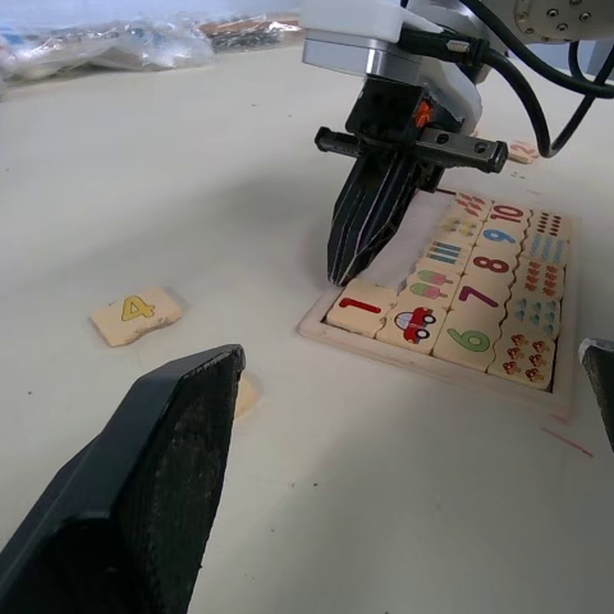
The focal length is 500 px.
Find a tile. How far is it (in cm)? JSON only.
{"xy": [150, 310], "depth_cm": 24.9}
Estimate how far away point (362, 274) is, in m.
0.288
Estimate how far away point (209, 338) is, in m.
0.243
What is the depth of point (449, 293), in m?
0.279
